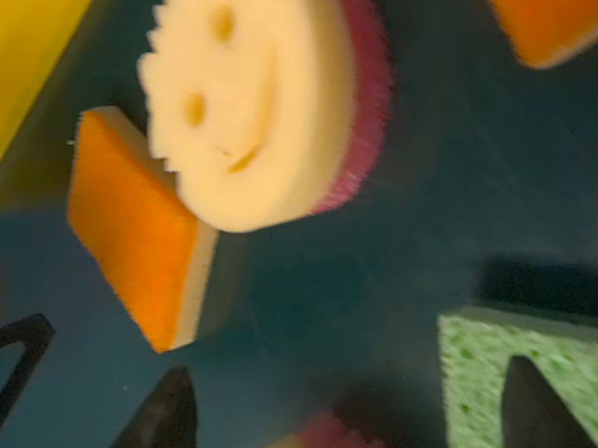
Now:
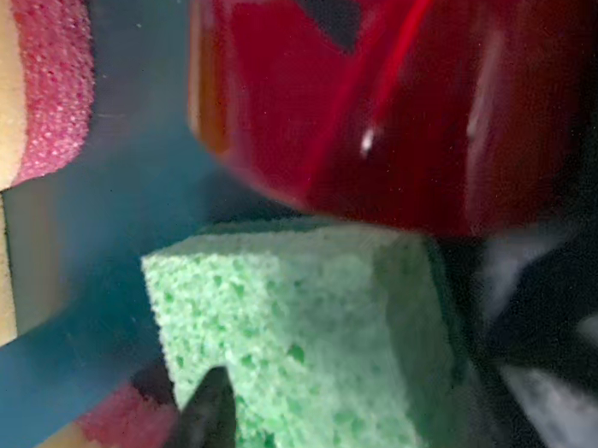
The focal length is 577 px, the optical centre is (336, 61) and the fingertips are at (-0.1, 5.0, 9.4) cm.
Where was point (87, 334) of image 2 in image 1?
[289, 358]
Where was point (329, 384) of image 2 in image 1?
out of view
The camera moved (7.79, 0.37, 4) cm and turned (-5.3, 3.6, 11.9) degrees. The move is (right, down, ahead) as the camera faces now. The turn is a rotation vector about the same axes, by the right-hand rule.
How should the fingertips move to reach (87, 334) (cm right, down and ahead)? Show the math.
In image 1: (289, 358)
Lens distortion: small
Corrected for the turn = (289, 358) rotated by (5.3, -3.6, -11.9) degrees = (310, 301)
Disparity in x = 310 - 87 = 223 px
Pixels from centre = 310 - 336 = -26 px
Depth = (focal length × move right - pixels from centre × move ahead) / disparity = (577 × 7.79 - (-26) × 4) / 223 = (4494.83 - (-104)) / 223 = 4598.83 / 223 = 20.6 cm
Right of the camera ≈ -8.9 cm
Down from the camera ≈ 9.2 cm
From the fingertips = (right, down, depth) - fingertips = (-8.9, 9.2, 20.6) - (-0.1, 5.0, 9.4) = (-8.8, 4.2, 11.2) cm
Would closing now pinch that exact spot? no
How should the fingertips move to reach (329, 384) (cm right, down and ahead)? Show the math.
In image 1: out of view, so can't triangulate
Depth ≈ 10.0 cm
Right of the camera ≈ -0.1 cm
Down from the camera ≈ 5.3 cm
From the fingertips = (right, down, depth) - fingertips = (-0.1, 5.3, 10.0) - (-0.1, 5.0, 9.4) = (0.0, 0.3, 0.6) cm
Would closing now pinch that exact spot? yes
